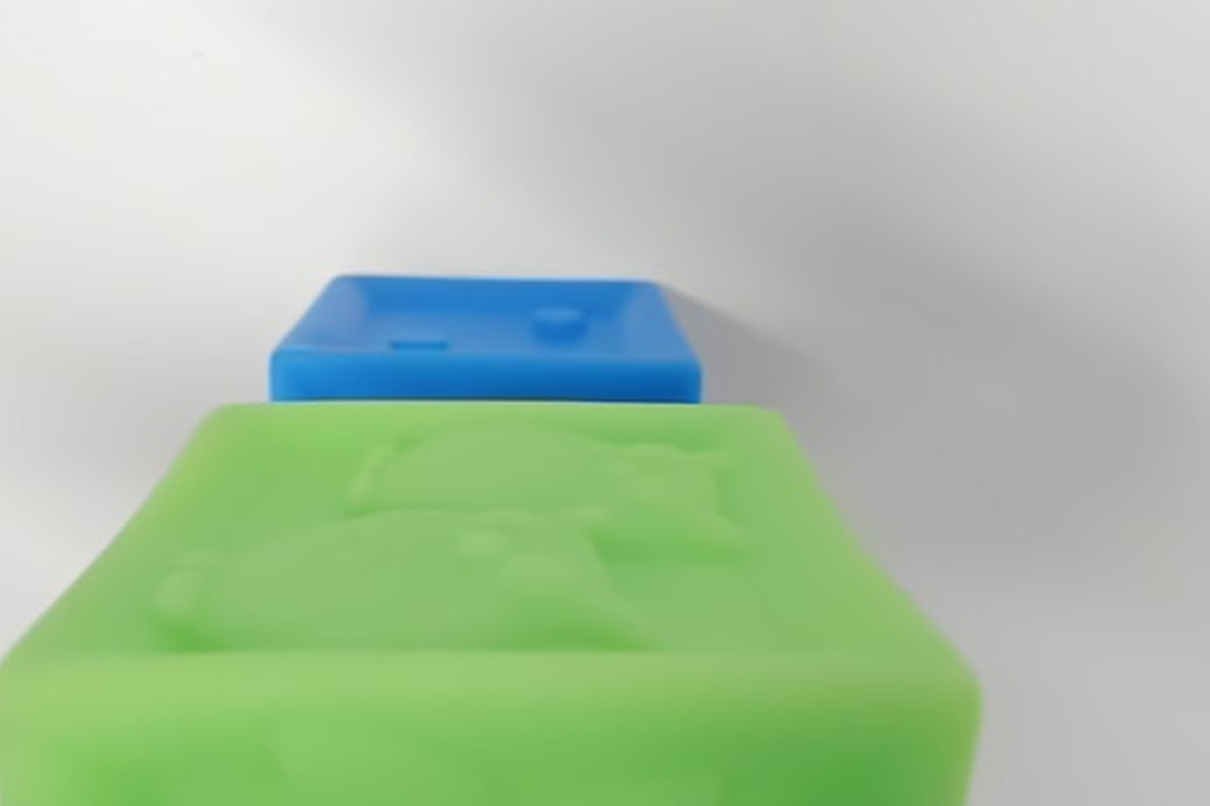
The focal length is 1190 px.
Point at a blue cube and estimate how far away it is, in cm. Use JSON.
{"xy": [379, 337], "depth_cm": 16.2}
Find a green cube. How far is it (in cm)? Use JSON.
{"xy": [426, 689], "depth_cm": 6.8}
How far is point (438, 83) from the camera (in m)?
0.186
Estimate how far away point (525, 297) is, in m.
0.191
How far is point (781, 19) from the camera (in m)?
0.183
